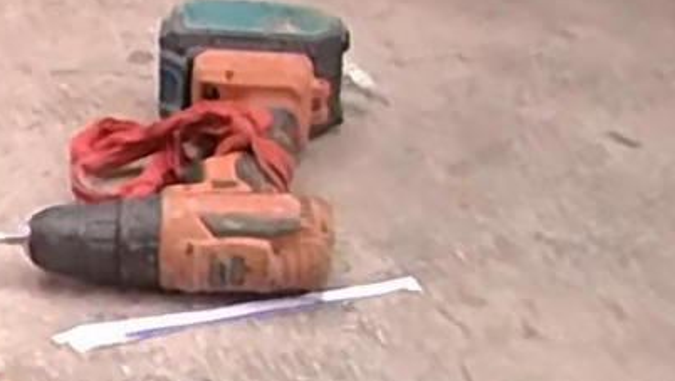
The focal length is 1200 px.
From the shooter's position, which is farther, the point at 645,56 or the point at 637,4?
the point at 637,4

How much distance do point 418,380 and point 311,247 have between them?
3.29 inches

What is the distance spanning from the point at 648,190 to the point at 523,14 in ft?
1.167

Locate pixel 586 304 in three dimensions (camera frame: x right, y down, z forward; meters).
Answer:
(0.129, 0.059, 0.626)

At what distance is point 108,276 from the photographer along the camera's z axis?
0.609 meters

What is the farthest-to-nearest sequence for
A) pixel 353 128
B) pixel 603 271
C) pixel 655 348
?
pixel 353 128 > pixel 603 271 > pixel 655 348

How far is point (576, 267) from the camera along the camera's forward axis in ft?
2.171

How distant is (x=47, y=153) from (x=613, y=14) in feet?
1.795

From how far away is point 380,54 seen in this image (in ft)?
3.133

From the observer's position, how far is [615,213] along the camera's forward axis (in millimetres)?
725

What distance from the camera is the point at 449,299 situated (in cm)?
62.7

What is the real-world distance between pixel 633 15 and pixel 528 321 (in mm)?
516

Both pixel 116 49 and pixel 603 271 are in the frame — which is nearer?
pixel 603 271

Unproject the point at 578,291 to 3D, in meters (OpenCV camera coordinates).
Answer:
(0.127, 0.053, 0.639)

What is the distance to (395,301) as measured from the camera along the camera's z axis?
62.3cm

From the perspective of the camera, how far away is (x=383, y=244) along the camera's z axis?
0.670m

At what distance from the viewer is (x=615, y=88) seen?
0.883 meters

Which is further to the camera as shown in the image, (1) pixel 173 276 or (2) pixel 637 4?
(2) pixel 637 4

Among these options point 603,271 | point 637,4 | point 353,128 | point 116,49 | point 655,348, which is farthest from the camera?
point 637,4

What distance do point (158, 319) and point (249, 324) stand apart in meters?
0.045

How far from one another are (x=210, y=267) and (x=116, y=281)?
51 mm

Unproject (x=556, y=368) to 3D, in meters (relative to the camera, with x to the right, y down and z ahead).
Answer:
(0.103, 0.084, 0.572)

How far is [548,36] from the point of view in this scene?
3.290ft
